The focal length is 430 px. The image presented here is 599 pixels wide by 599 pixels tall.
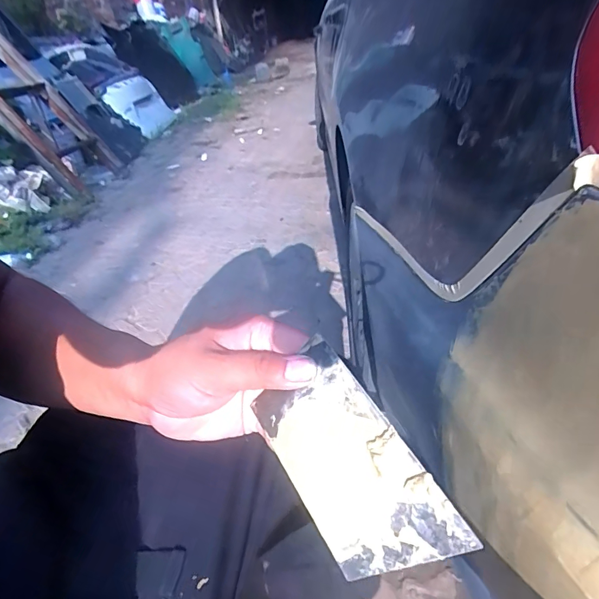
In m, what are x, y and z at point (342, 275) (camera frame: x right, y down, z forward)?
(0.178, -0.099, 1.761)

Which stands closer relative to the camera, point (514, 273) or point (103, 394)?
point (514, 273)

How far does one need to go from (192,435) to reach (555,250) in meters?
0.264

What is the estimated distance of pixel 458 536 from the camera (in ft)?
0.667

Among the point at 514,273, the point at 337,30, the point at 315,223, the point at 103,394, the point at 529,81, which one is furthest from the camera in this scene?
the point at 315,223

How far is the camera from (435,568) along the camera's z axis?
31.11 inches

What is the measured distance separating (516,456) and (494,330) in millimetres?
90

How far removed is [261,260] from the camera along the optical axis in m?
1.928

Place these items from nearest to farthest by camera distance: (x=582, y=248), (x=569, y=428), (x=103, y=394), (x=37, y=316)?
(x=582, y=248) < (x=569, y=428) < (x=103, y=394) < (x=37, y=316)

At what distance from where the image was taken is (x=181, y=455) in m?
0.411

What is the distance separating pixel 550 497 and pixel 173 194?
104.18 inches

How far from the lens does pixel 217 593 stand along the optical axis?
31.5 cm

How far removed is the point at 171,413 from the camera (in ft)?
0.922

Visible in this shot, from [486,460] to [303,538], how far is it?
63.7cm

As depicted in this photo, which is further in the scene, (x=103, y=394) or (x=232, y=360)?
(x=103, y=394)

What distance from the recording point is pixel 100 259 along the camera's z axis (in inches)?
78.45

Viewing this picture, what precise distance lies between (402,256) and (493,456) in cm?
25.2

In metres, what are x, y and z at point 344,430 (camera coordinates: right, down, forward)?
(0.027, 0.079, 0.255)

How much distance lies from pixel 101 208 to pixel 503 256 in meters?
2.523

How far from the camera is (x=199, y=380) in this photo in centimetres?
26.4

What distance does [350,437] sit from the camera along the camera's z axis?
9.86 inches

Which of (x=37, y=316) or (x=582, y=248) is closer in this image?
(x=582, y=248)

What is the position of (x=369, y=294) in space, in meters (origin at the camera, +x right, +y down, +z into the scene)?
(0.109, -0.007, 0.658)
